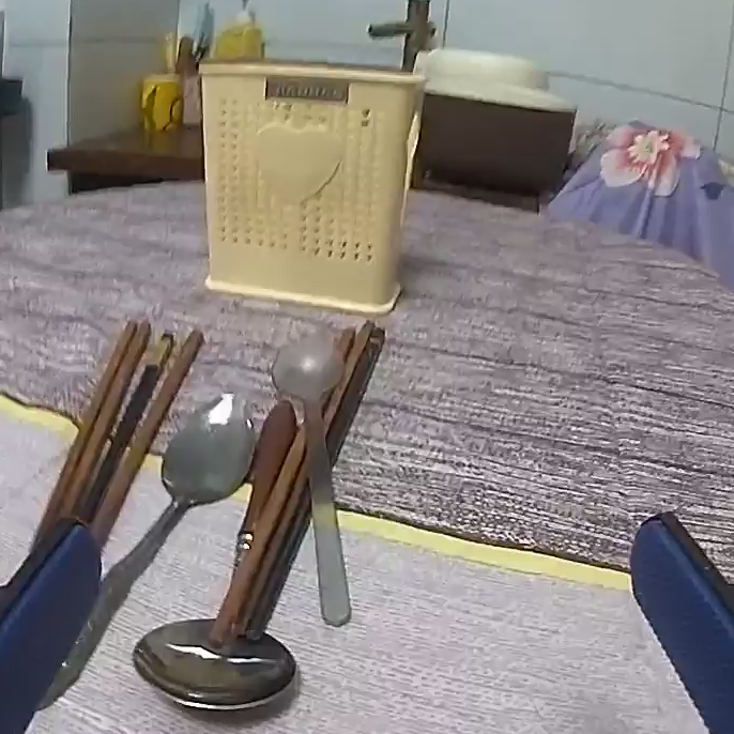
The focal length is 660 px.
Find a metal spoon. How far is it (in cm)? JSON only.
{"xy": [305, 369], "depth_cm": 34.5}
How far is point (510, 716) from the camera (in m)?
0.17
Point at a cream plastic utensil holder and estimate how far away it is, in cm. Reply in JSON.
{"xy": [310, 152], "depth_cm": 40.0}
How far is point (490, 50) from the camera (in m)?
1.23
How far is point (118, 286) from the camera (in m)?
0.44
